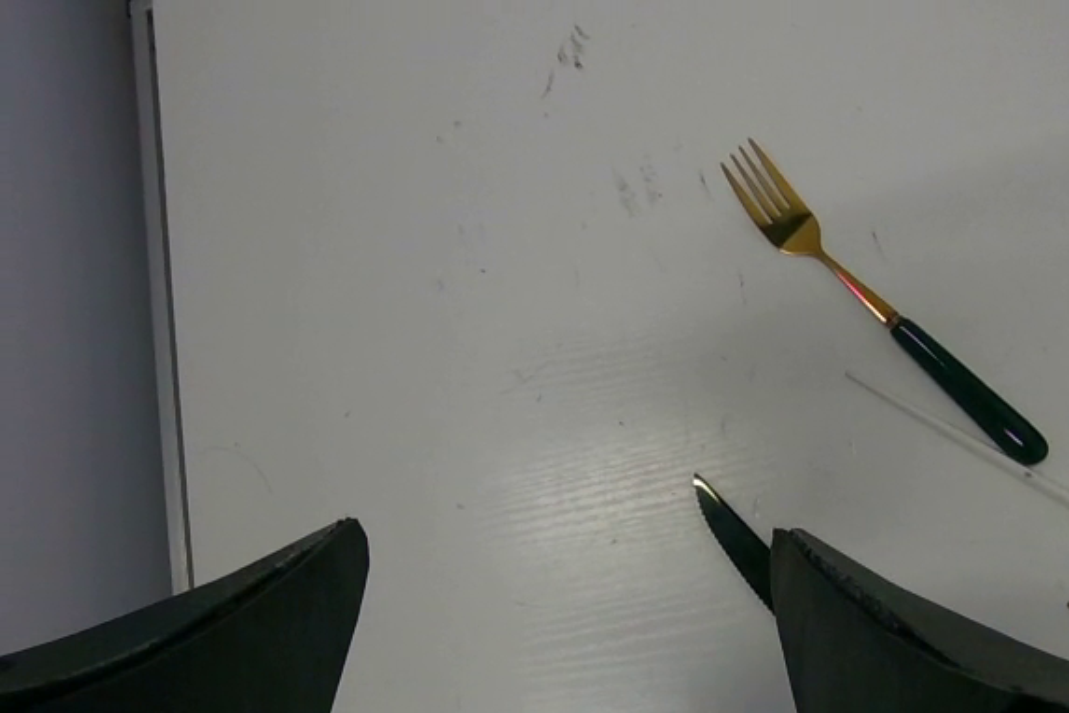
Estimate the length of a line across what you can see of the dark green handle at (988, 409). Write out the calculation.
Physical span ≈ 8.4 cm
Endpoints: (898, 319), (1039, 460)
Span in pixels = √((1039 - 898)² + (460 - 319)²) = 199 px
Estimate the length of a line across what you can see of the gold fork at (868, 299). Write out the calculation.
Physical span ≈ 19.3 cm
Endpoints: (731, 159), (1029, 463)
Span in pixels = √((1029 - 731)² + (463 - 159)²) = 426 px
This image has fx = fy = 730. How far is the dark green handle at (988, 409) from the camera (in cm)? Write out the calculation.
Distance = focal length × physical span / span in pixels = 730 × 8.4 / 199 = 30.8 cm
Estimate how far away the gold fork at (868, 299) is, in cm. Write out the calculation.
Distance = focal length × physical span / span in pixels = 730 × 19.3 / 426 = 33.1 cm
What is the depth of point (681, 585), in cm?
33.3
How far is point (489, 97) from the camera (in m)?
0.385
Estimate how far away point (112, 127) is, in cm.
44.5
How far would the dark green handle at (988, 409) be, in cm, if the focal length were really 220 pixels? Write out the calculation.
Distance = focal length × physical span / span in pixels = 220 × 8.4 / 199 = 9.3 cm
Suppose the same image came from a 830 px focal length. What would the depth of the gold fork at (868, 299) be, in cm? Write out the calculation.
Distance = focal length × physical span / span in pixels = 830 × 19.3 / 426 = 37.6 cm
